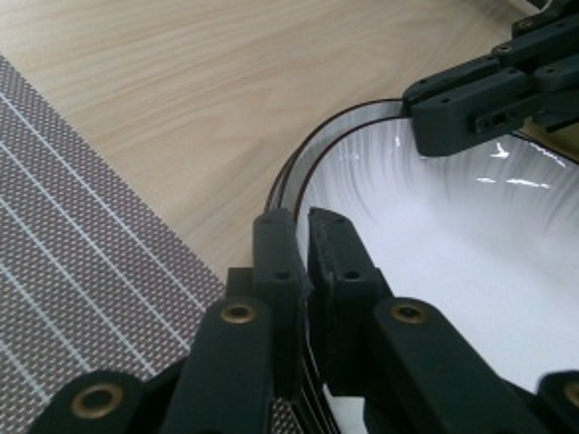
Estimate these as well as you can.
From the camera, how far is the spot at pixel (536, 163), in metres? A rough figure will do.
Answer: 0.20
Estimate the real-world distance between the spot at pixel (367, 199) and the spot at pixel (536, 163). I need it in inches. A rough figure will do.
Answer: 3
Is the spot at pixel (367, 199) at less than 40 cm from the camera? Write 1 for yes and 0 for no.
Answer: 1
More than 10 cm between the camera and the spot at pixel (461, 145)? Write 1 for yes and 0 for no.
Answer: 1
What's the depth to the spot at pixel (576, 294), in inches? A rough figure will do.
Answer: 8
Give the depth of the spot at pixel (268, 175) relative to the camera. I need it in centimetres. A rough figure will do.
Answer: 19
